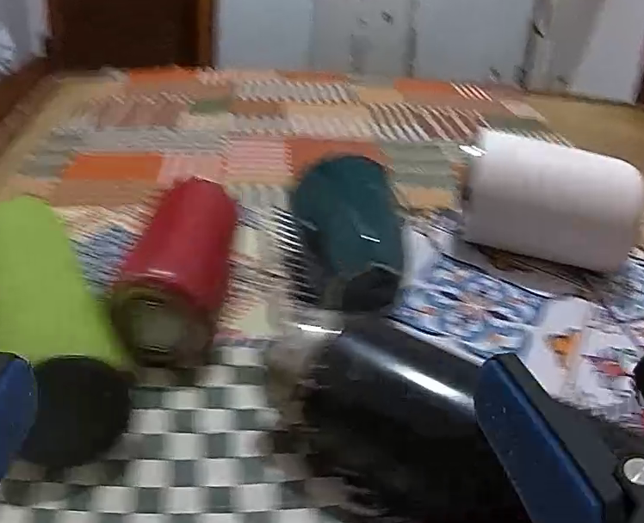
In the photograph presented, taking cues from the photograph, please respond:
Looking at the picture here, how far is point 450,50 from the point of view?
2.22m

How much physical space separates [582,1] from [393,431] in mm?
2322

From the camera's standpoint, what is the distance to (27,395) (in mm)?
102

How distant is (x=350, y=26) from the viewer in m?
1.76

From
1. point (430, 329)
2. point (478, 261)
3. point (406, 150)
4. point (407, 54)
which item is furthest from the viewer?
point (407, 54)

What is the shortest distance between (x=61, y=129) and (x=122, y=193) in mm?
335

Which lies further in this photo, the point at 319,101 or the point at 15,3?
the point at 15,3

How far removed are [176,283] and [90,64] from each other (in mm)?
2862

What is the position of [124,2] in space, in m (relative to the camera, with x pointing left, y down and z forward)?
(1.028, -1.372, 2.421)

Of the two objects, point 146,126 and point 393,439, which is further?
point 146,126

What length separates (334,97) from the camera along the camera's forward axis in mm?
1238

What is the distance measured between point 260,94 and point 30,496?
3.803 ft

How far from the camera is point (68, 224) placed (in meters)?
0.37

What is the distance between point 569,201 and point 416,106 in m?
0.97

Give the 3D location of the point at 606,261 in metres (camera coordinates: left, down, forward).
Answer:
(-0.208, 0.004, 0.347)

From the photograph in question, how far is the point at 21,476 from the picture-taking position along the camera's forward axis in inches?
7.71

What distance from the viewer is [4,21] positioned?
6.719ft

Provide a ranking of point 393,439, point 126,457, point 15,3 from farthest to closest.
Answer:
point 15,3, point 126,457, point 393,439

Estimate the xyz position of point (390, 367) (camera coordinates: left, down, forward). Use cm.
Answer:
(-2.7, 4.1, 20.2)

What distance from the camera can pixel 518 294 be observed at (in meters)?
0.35

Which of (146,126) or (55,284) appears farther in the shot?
(146,126)

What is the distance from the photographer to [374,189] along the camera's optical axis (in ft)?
1.04

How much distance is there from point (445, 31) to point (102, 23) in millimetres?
1792
